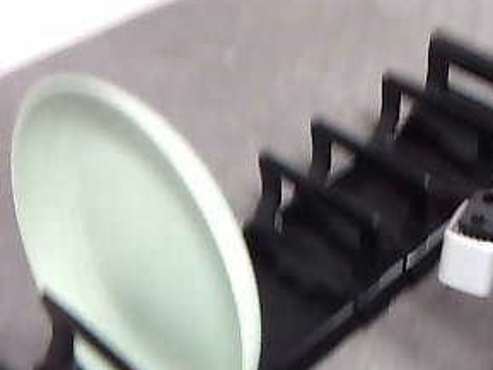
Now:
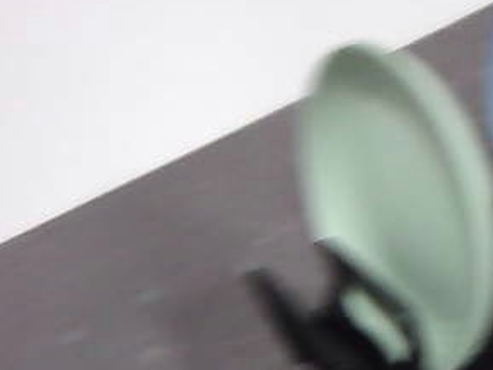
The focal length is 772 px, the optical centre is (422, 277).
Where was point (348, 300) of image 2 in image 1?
[81, 353]
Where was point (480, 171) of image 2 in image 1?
[234, 251]
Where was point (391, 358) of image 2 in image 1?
out of view
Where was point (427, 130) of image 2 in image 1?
[167, 181]
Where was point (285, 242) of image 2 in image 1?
out of view
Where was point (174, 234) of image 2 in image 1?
out of view
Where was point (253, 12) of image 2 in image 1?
out of view
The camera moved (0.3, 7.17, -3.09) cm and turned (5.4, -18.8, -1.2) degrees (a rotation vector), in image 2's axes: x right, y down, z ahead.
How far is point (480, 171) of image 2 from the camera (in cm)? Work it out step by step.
In image 1: (234, 251)
Lens distortion: small
Without the rotation = (234, 251) rotated by (-5.4, 18.8, 1.2) degrees = (491, 323)
Parallax in y = 323 − 171 = 152 px
Pixels from centre = 323 − 277 = 46 px
Depth = (focal length × move down − pixels from centre × move ahead) / parallax = (772 × 7.17 − 46 × (-3.09)) / 152 = (5535.24 − (-142.14)) / 152 = 5677.38 / 152 = 37.4 cm
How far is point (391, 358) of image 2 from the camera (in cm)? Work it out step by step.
In image 1: out of view, so can't triangulate
Depth ≈ 48.1 cm
